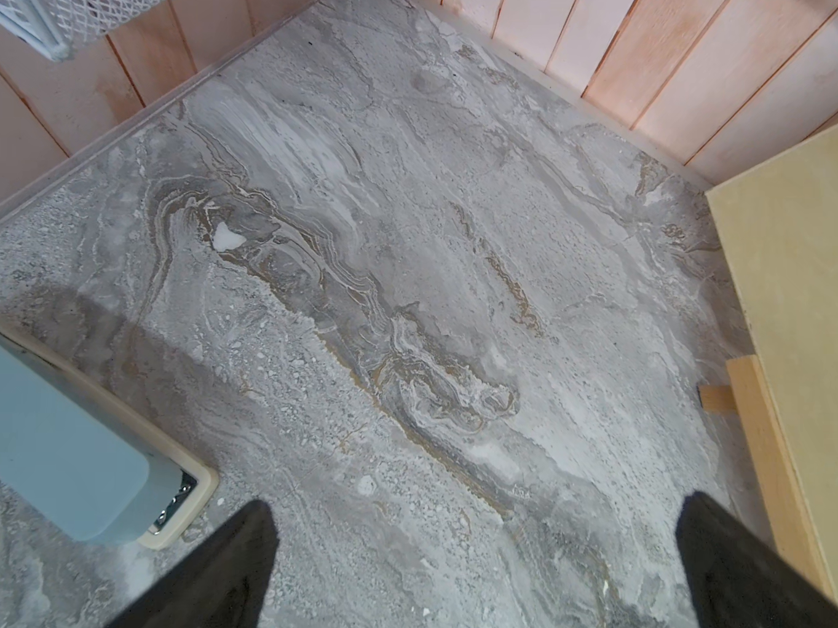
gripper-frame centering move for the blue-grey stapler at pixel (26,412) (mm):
left by 189, down by 37
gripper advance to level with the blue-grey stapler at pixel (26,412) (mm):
68
